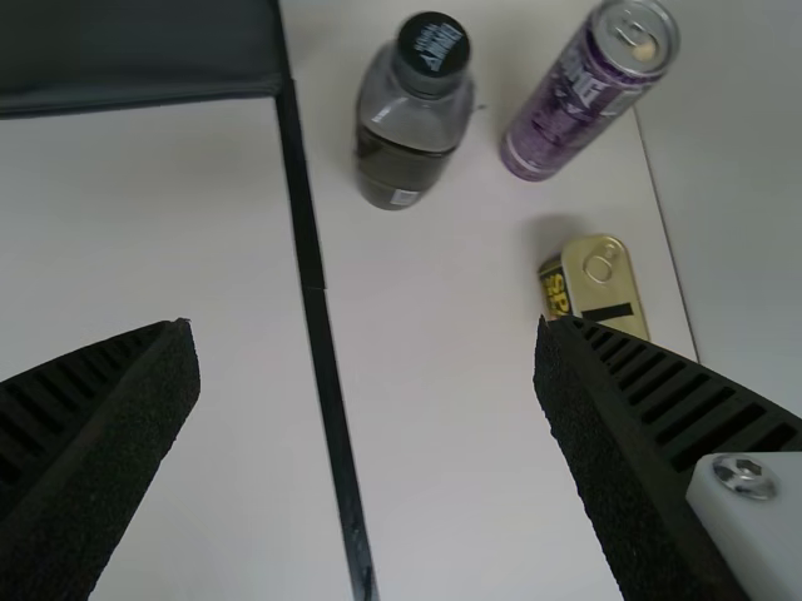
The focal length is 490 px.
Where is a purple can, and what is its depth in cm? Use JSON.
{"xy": [624, 46], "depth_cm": 27.7}
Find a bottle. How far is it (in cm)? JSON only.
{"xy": [416, 93], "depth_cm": 25.6}
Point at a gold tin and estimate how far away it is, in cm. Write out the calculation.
Location: (589, 282)
Opposite edges: (546, 303), (636, 284)
Apparent span = √((636 - 546)² + (303 - 284)²) = 92 px
Physical span ≈ 6.8 cm
Depth = focal length · physical span / apparent span = 490 · 6.8 / 92 = 36.2 cm
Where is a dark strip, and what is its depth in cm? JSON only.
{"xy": [614, 312], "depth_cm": 36.9}
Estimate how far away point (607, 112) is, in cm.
31.0
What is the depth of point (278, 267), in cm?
38.1
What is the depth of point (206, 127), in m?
0.391
